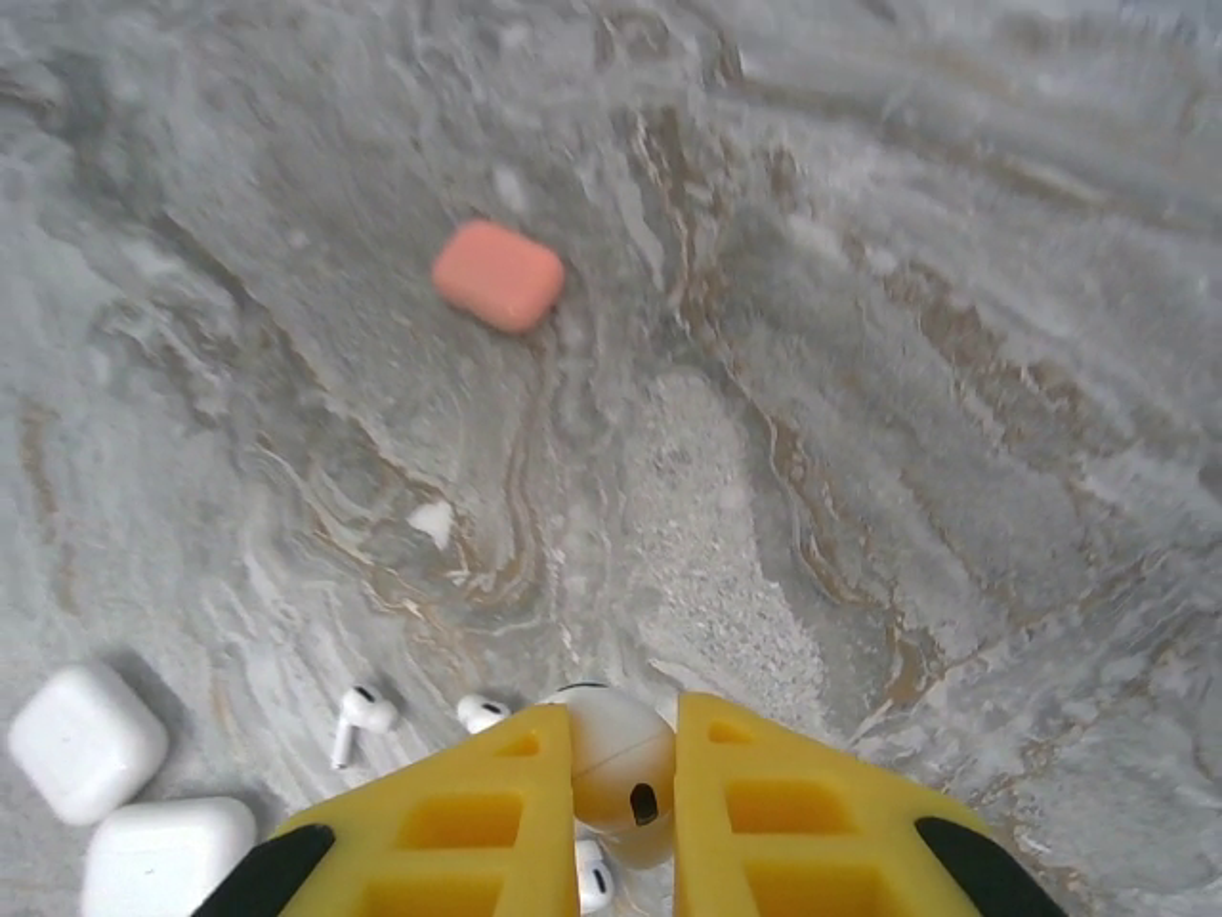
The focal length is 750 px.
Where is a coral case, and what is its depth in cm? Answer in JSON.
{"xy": [499, 274], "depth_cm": 34.1}
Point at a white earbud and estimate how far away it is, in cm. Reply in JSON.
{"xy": [625, 767], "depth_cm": 8.7}
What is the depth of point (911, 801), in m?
0.066
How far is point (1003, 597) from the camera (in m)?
0.283
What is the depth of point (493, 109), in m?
0.405
